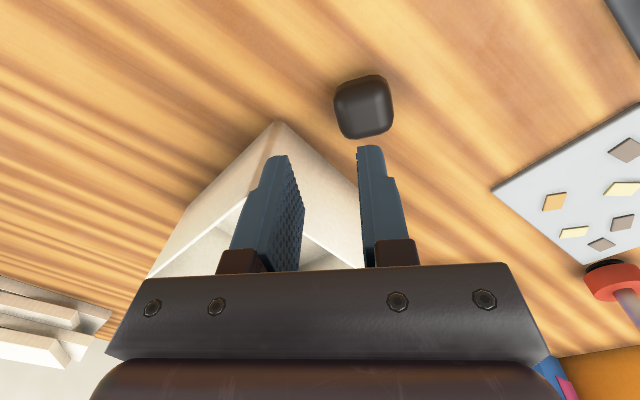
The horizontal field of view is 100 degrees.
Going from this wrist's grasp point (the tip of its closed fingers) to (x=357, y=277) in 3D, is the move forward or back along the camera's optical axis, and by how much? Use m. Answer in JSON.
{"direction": "back", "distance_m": 0.066}

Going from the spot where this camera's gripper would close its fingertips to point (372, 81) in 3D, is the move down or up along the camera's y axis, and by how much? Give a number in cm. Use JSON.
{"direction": "up", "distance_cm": 8.2}

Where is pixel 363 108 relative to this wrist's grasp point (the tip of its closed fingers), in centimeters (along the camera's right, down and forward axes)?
(3.0, -6.2, 7.9)

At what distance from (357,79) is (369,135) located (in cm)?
4.5

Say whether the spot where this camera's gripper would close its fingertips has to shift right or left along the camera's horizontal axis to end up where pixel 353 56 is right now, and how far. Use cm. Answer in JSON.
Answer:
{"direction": "right", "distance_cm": 2.3}

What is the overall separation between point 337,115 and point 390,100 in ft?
0.141

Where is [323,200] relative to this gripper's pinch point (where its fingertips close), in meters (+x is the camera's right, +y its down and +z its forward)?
(-0.001, 0.009, 0.116)

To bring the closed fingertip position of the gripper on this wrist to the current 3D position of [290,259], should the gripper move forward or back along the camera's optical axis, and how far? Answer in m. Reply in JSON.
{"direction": "back", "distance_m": 0.023}

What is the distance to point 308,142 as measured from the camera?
0.914 ft

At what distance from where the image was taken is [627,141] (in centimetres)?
23.8

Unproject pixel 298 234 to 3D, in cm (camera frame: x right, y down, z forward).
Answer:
(-1.0, 1.6, 12.4)

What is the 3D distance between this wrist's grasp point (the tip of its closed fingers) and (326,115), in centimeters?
14.4

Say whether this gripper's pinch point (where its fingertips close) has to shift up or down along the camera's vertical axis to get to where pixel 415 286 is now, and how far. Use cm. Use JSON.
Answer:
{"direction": "down", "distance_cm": 2.8}

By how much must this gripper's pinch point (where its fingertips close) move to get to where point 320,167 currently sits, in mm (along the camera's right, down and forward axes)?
(-3, -24, 141)

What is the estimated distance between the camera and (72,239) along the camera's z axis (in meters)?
0.452

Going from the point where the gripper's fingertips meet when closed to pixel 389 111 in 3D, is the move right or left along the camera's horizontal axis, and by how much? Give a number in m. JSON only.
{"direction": "right", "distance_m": 0.052}

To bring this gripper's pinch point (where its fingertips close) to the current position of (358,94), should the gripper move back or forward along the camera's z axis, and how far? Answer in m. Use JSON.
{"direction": "forward", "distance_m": 0.075}

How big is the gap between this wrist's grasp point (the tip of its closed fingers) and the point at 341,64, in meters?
0.138

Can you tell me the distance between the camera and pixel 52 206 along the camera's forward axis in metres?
0.392

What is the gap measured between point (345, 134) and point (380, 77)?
2.02 inches
